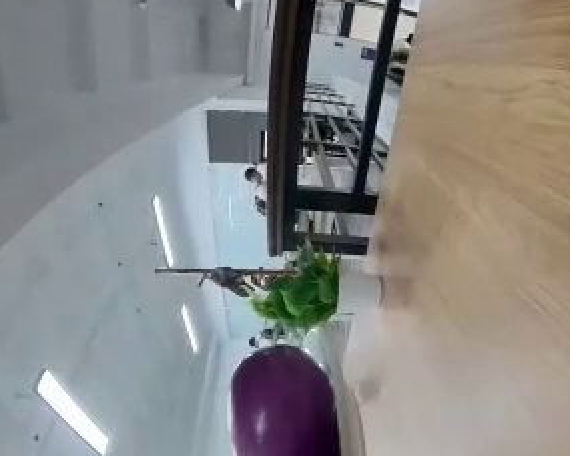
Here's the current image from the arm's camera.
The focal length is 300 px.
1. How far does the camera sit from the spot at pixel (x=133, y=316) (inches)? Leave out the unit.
180.7
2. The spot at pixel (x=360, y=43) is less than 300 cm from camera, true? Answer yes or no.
No.
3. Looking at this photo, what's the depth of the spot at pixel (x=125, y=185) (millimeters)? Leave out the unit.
4666
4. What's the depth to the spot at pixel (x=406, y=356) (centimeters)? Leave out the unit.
43.6
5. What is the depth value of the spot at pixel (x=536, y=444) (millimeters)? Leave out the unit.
145
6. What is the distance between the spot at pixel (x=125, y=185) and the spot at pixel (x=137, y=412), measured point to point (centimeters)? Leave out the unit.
345.7
